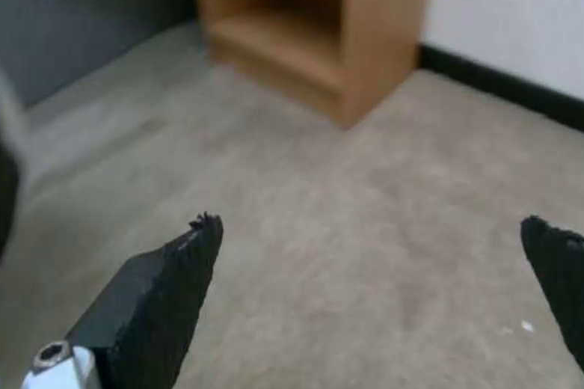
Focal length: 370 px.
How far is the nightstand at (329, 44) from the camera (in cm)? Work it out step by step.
True size ≈ 49.1 cm
Edges: (208, 44), (418, 44)
Apparent size = 418 − 208 = 210 px
Distance from the camera = focal length × true size / apparent size = 370 × 49.1 / 210 = 86.5 cm
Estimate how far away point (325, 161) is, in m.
0.647
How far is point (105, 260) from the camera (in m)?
0.479
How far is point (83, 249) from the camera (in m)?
0.489
